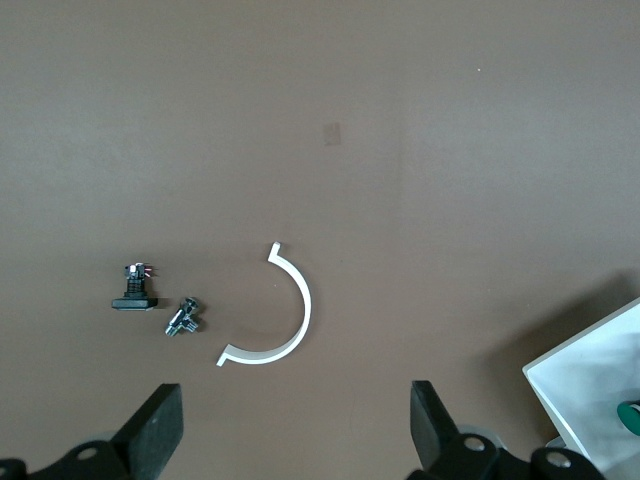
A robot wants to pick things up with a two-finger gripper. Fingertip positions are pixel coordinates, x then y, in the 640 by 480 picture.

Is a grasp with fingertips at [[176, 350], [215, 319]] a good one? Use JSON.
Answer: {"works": false, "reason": "slips"}

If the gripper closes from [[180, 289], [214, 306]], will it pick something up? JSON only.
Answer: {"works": false, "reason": "slips"}

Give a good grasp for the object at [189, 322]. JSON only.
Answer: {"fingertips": [[171, 308], [204, 328]]}

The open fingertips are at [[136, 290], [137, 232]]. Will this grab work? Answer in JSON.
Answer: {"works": false, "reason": "finger_hits_object"}

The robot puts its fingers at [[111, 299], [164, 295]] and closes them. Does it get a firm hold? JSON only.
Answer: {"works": true}

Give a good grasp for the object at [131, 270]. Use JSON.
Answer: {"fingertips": [[121, 277], [163, 307]]}

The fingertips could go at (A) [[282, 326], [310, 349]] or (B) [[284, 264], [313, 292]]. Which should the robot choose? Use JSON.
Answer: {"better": "A", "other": "finger_hits_object"}

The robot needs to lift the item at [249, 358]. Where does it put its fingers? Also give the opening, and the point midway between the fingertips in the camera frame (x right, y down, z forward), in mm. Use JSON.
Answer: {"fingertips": [[292, 324], [311, 333]], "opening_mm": 30, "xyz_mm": [-30, 122, 560]}

